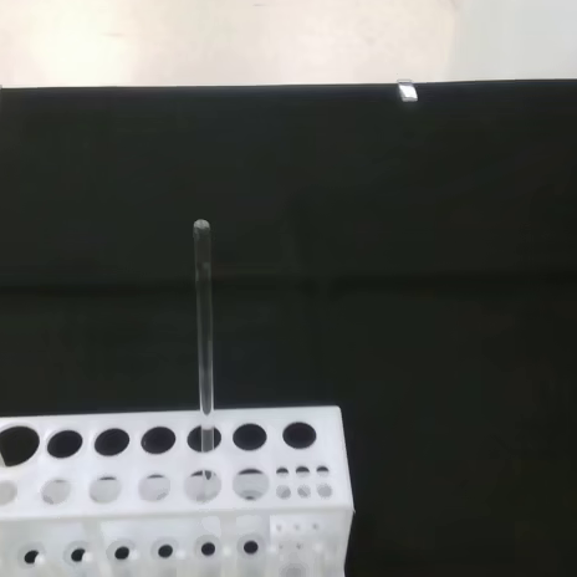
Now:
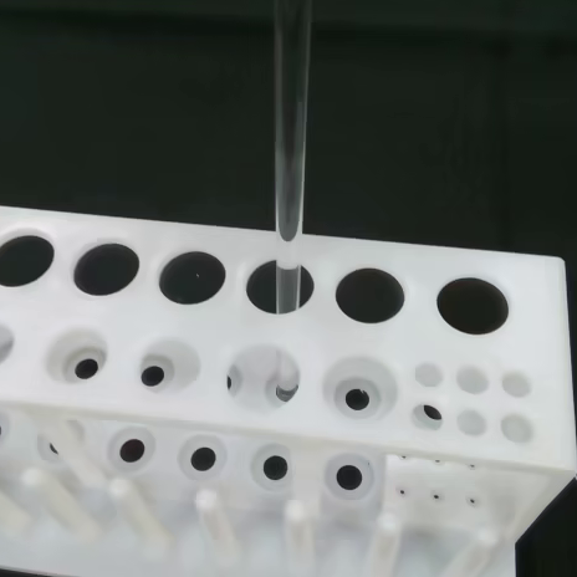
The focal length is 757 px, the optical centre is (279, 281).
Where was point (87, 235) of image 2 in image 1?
[98, 425]
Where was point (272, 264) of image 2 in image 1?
[199, 427]
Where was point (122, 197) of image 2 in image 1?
[89, 398]
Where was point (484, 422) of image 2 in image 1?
[309, 490]
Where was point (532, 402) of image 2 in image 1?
[330, 477]
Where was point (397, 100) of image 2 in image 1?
[251, 318]
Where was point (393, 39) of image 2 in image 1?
[244, 279]
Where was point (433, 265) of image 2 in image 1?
[278, 418]
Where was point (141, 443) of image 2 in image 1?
[126, 546]
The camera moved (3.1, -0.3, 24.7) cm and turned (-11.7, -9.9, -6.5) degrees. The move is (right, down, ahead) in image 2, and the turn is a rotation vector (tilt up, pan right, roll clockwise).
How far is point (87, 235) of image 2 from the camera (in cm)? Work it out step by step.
In image 1: (98, 425)
Lens distortion: small
With the camera's turn undone = (98, 425) rotated by (11.7, 9.9, 6.5) degrees = (228, 254)
Parallax in x = 228 - 87 = 141 px
Pixels from centre = 228 - 279 = -51 px
Depth = (focal length * move right - pixels from centre * move ahead) / parallax = (757 * 3.1 - (-51) * 24.7) / 141 = (2346.7 - (-1259.7)) / 141 = 3606.4 / 141 = 25.6 cm
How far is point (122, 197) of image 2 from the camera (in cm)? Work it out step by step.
In image 1: (89, 398)
Lens distortion: small
With the camera's turn undone = (89, 398) rotated by (11.7, 9.9, 6.5) degrees = (222, 227)
Parallax in x = 222 - 122 = 100 px
Pixels from centre = 222 - 279 = -57 px
Depth = (focal length * move right - pixels from centre * move ahead) / parallax = (757 * 3.1 - (-57) * 24.7) / 100 = (2346.7 - (-1407.9)) / 100 = 3754.6 / 100 = 37.5 cm
